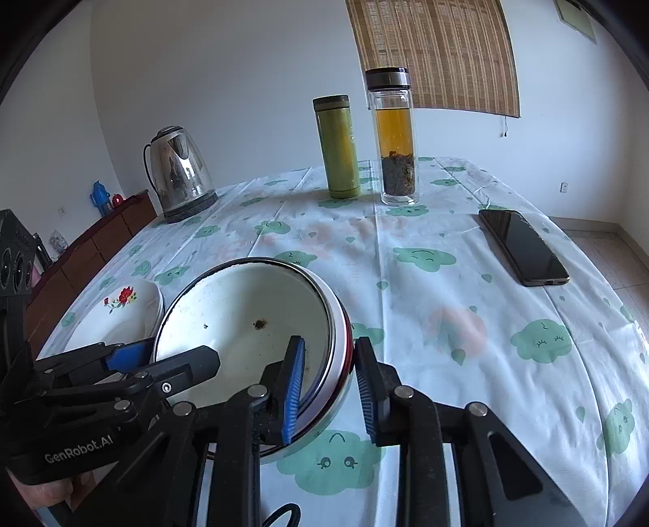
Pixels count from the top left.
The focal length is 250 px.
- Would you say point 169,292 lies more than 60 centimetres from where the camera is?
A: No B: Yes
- A
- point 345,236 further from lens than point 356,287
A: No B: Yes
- B
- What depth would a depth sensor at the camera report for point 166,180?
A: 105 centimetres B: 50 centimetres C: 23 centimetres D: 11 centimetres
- B
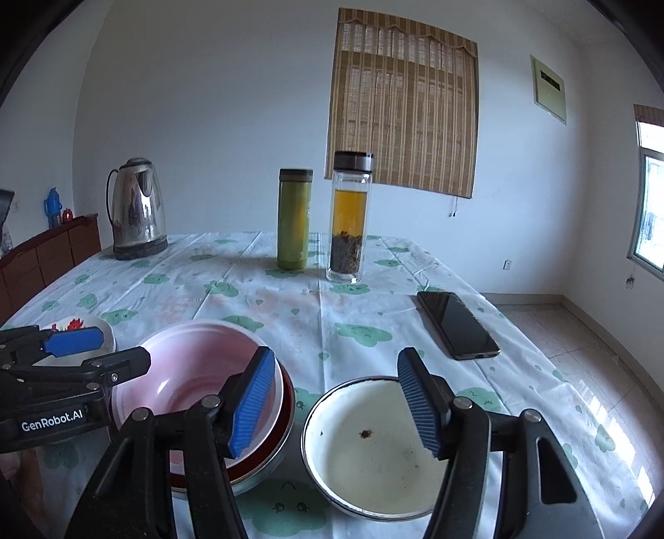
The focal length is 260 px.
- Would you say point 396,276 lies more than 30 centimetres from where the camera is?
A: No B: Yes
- B
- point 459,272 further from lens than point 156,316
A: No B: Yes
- B
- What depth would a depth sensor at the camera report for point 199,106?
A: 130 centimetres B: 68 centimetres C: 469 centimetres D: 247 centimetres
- A
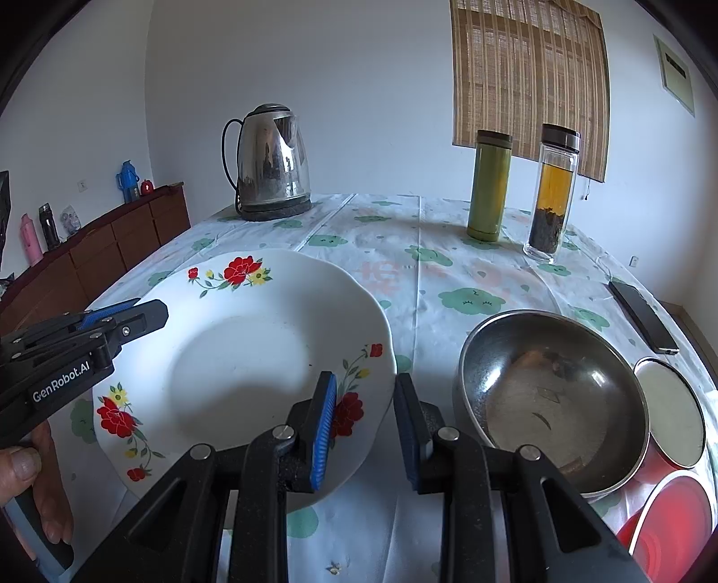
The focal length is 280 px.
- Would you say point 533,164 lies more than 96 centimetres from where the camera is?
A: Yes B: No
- A
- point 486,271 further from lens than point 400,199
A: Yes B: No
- B
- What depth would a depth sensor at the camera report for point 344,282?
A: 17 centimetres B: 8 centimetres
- A
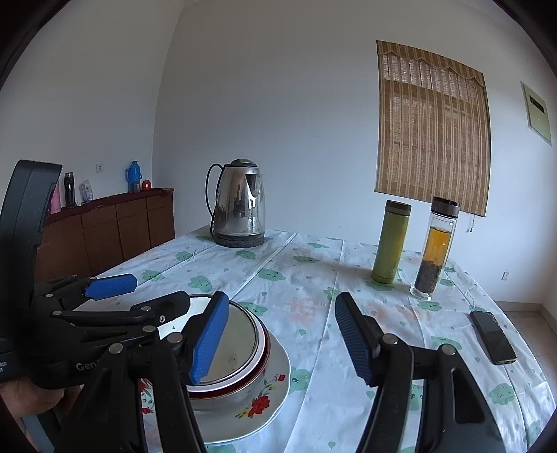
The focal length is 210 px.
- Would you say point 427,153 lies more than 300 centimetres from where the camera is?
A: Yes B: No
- B
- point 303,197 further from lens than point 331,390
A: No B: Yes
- B
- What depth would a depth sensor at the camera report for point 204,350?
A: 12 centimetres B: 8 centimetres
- B
